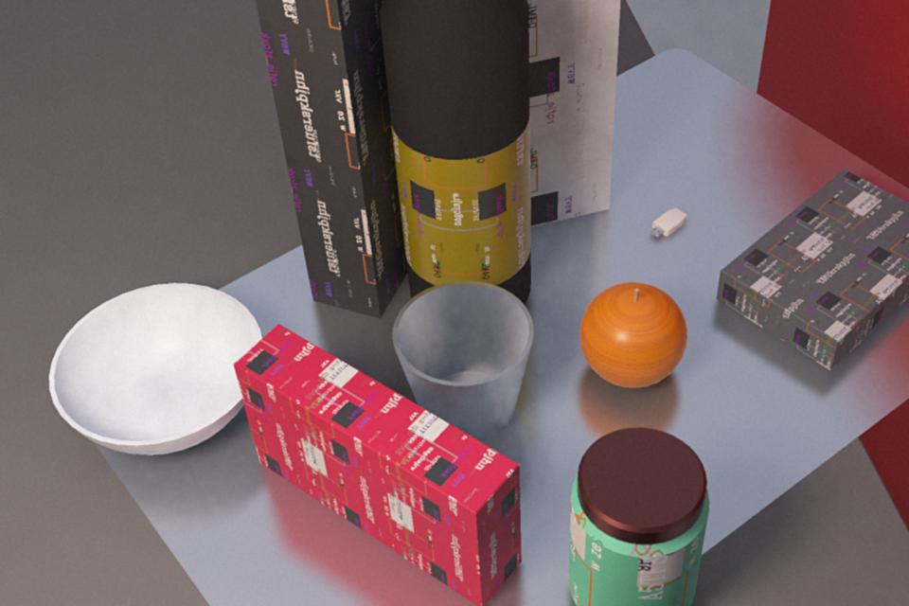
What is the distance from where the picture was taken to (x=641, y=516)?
64.0cm

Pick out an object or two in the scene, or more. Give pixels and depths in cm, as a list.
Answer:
- plug [668,222]: 93.7 cm
- box [383,463]: 69.3 cm

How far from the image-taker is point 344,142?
780 millimetres

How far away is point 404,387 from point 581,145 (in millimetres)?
218

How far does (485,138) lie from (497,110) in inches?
0.79

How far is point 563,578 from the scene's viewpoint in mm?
743

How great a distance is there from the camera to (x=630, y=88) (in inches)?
41.74

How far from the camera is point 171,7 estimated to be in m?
1.180

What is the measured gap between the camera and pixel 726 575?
739mm

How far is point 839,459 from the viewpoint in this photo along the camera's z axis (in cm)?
79.1

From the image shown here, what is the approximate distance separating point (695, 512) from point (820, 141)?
0.461 m

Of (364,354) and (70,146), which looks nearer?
(364,354)

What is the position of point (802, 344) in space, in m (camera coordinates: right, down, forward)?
(0.234, 0.028, 0.847)

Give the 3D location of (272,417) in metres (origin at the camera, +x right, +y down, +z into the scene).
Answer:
(-0.109, 0.068, 0.752)

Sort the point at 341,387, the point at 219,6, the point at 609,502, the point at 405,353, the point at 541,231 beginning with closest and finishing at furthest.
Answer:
the point at 609,502
the point at 341,387
the point at 405,353
the point at 541,231
the point at 219,6

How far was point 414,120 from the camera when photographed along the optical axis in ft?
2.489

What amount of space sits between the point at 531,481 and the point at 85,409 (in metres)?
0.294

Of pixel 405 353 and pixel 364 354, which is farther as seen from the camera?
pixel 364 354
